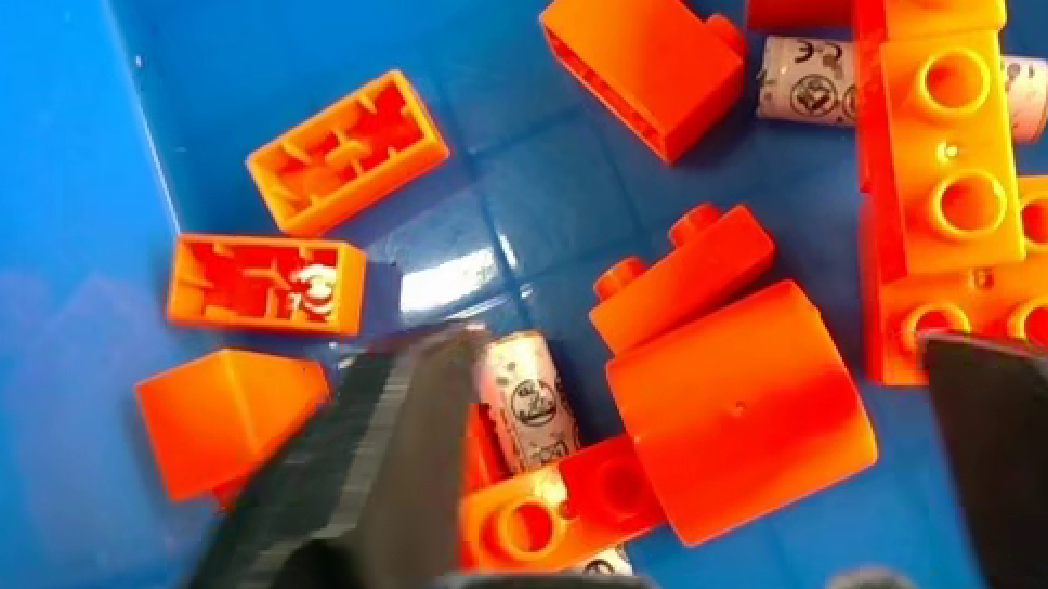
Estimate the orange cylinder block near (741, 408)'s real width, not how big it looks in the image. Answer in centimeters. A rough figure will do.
3
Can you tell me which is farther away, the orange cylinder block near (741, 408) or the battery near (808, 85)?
battery
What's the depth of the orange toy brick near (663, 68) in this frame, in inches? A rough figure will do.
5
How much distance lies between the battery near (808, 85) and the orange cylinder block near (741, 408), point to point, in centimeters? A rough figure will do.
6
